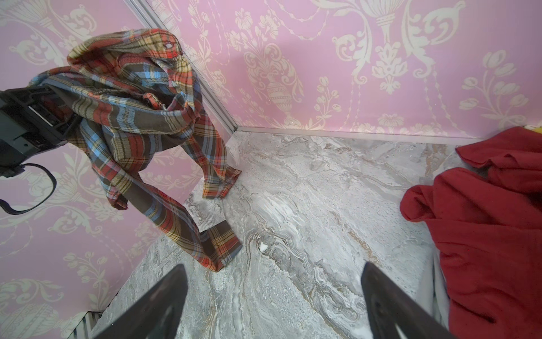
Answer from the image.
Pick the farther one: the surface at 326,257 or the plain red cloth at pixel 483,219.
The surface at 326,257, I'd say.

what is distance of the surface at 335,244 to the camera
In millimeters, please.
Looks like 353mm.

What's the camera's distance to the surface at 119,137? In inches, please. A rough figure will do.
That's 10in.

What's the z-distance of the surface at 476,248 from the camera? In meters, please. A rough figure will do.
I'd estimate 0.21m.

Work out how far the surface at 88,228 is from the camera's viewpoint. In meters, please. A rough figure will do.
It's 0.54m away.

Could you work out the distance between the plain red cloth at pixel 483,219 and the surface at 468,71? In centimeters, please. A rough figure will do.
About 22cm.

